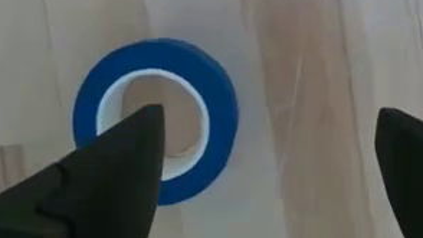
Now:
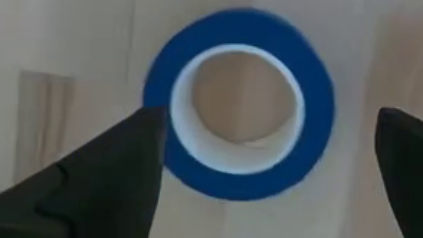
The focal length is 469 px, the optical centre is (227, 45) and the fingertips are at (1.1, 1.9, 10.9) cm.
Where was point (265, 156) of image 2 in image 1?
[186, 160]
